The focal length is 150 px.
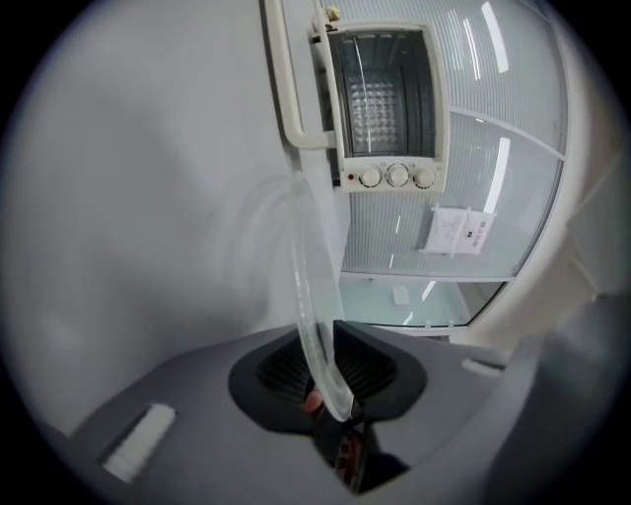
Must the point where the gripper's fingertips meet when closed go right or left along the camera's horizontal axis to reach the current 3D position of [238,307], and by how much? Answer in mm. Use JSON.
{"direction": "left", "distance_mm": 61}

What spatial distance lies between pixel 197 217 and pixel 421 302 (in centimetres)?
222.8

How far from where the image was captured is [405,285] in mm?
1891

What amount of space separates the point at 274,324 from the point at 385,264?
1.043m

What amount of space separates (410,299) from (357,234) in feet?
4.761

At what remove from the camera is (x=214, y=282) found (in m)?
0.071

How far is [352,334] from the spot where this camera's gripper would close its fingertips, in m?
0.036

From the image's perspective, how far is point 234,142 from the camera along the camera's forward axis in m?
0.073

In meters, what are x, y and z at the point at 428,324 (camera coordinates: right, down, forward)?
(1.323, 0.878, 1.433)

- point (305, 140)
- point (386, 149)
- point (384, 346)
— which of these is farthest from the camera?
point (386, 149)

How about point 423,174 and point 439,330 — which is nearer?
point 423,174

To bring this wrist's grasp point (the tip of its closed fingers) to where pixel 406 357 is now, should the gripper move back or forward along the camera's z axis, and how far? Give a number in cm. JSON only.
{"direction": "back", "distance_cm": 6.0}

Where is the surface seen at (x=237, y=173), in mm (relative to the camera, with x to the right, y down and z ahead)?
(-51, -50, 81)

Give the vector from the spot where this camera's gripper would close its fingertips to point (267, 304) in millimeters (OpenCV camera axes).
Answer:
(-52, -6, 13)

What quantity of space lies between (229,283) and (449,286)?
2.524m

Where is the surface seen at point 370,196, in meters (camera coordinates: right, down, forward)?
(0.288, -0.300, 0.767)

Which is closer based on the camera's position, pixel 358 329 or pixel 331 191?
pixel 358 329

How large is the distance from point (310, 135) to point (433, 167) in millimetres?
297

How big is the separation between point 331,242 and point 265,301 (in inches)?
10.09

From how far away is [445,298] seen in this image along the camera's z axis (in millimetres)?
1573

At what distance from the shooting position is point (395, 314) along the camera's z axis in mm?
1628

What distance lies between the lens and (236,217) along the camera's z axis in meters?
0.085

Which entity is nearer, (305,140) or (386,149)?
(305,140)

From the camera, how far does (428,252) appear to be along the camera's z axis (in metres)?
0.856

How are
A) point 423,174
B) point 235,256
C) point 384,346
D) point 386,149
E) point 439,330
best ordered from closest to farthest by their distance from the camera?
point 384,346
point 235,256
point 423,174
point 386,149
point 439,330

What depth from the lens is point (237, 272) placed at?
88 millimetres

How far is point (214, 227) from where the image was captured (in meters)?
0.070
